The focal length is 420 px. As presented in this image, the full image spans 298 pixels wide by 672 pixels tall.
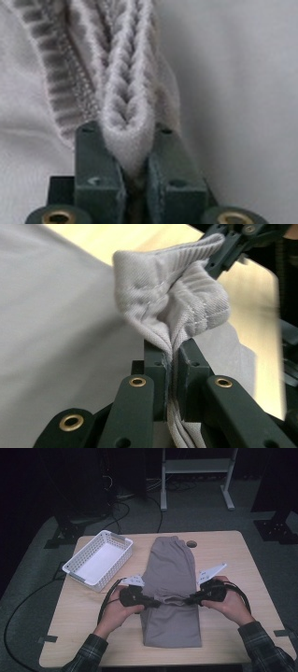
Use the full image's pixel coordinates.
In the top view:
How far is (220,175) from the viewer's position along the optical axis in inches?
7.84

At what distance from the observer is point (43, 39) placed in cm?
12.5

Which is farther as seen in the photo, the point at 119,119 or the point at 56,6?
the point at 56,6

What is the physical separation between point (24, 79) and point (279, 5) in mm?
151

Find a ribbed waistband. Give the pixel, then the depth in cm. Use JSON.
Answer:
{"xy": [98, 16], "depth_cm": 11.6}

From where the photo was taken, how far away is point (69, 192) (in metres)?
0.086

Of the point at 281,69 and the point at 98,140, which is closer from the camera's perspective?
the point at 98,140

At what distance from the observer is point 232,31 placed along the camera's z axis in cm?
23.9

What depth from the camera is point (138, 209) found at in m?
0.089

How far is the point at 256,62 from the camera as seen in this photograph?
9.02 inches

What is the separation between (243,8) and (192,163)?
0.589ft

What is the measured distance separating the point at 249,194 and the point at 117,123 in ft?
0.396

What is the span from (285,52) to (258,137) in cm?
5.2

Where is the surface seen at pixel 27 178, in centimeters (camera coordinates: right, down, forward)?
(-5.7, 3.1, 18.8)

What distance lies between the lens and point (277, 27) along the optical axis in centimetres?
24.0

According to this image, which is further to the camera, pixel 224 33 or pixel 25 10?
pixel 224 33

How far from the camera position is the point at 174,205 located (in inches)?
3.00

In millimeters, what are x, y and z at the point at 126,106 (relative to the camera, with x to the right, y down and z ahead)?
(-5, -1, 94)
